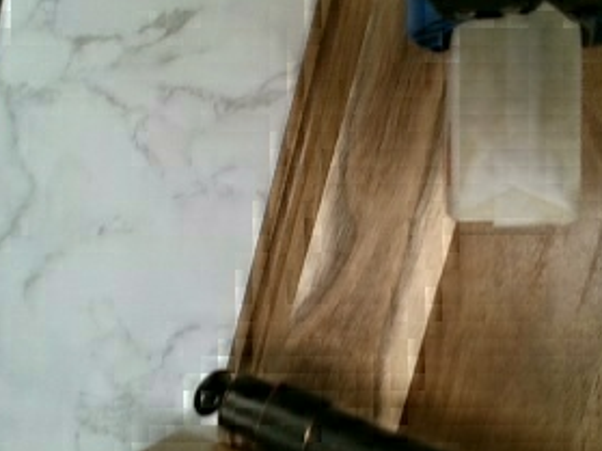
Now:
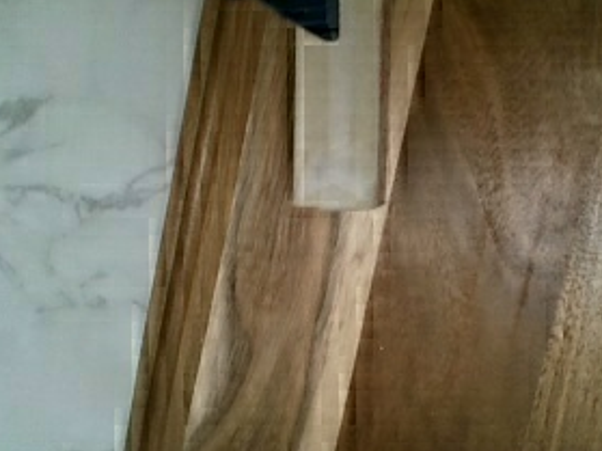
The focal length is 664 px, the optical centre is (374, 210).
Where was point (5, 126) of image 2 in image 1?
[162, 33]
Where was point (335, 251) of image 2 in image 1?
[438, 144]
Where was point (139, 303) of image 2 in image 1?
[261, 192]
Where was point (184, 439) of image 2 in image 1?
[291, 309]
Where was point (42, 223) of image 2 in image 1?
[184, 119]
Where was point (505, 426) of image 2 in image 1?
[591, 315]
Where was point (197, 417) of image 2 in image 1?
[304, 291]
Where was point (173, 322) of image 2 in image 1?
[289, 204]
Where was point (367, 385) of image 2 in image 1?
[460, 269]
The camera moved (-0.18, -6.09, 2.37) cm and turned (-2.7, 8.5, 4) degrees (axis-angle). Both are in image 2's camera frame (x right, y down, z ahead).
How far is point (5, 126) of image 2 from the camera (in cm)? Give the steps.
In image 1: (162, 33)
Lens distortion: small
With the camera's turn undone = (162, 33) rotated by (2.7, -8.5, -4) degrees = (29, 7)
Disparity in y = 7 - 126 = -119 px
Pixels from centre = 7 - 210 = -203 px
Depth = (focal length · move down - pixels from centre · move ahead) / disparity = (664 · (-6.09) - (-203) · 2.37) / (-119) = (-4043.76 - (-481.11)) / (-119) = -3562.65 / (-119) = 29.9 cm
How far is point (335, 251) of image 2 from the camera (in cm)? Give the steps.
In image 1: (438, 144)
Lens distortion: small
With the camera's turn undone = (438, 144) rotated by (2.7, -8.5, -4) degrees = (334, 112)
Disparity in y = 112 - 251 = -139 px
Pixels from centre = 112 - 210 = -98 px
Depth = (focal length · move down - pixels from centre · move ahead) / disparity = (664 · (-6.09) - (-98) · 2.37) / (-139) = (-4043.76 - (-232.26)) / (-139) = -3811.5 / (-139) = 27.4 cm
